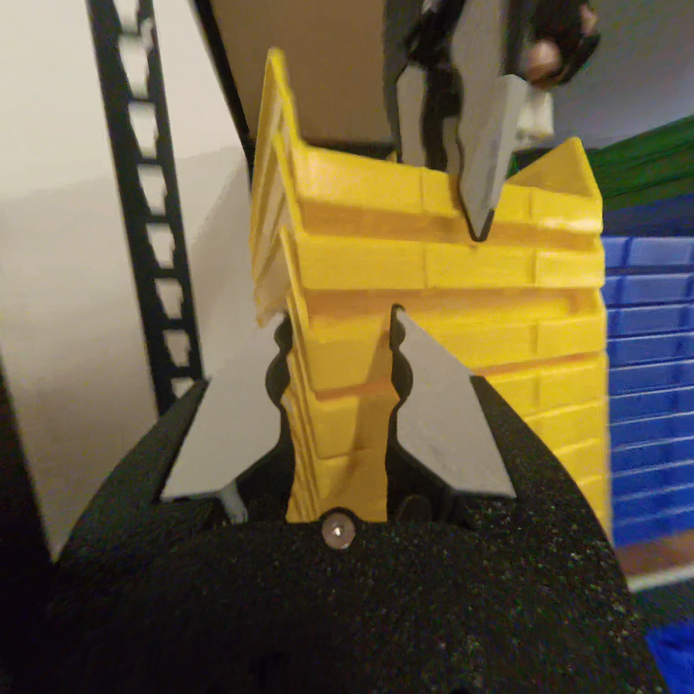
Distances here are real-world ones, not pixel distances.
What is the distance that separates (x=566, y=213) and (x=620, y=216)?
0.916 ft

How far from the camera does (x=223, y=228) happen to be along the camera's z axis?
75.5 centimetres

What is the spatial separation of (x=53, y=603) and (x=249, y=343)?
77 millimetres

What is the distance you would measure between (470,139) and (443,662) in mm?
178

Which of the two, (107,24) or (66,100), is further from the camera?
(66,100)

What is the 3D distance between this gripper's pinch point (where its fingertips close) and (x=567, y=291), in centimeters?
15.8

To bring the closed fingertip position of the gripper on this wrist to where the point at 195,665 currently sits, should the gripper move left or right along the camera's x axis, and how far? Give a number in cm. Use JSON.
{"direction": "left", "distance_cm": 2.0}

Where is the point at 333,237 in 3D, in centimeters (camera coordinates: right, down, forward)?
(-0.6, -5.1, 13.6)

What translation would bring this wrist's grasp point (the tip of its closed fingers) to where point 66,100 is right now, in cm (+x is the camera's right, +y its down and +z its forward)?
(-58.6, -50.1, 45.6)

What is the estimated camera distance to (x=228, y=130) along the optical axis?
71.6 centimetres

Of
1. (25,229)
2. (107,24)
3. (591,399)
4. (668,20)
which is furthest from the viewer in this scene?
(25,229)

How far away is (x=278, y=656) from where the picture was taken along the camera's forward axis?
3.9 cm

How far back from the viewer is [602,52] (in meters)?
0.484

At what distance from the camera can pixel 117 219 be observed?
0.707 meters

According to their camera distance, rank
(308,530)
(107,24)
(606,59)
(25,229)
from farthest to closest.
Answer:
(25,229), (606,59), (107,24), (308,530)

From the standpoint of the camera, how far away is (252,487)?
6.5cm

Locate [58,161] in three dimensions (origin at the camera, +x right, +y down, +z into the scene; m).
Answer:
(-0.658, -0.422, 0.664)

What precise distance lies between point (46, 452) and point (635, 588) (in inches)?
45.49

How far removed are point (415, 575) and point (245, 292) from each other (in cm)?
81.6

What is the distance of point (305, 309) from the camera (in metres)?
0.130

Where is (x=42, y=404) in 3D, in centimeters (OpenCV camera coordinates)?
(-76.7, 14.5, 73.3)

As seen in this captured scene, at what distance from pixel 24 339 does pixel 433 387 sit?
1.007 m

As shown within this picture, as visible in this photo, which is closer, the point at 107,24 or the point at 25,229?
the point at 107,24

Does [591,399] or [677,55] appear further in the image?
[677,55]

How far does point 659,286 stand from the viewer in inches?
9.93

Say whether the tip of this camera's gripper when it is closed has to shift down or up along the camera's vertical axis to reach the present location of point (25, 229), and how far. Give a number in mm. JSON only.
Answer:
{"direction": "up", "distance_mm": 257}

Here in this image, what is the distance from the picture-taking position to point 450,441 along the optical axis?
2.89 inches
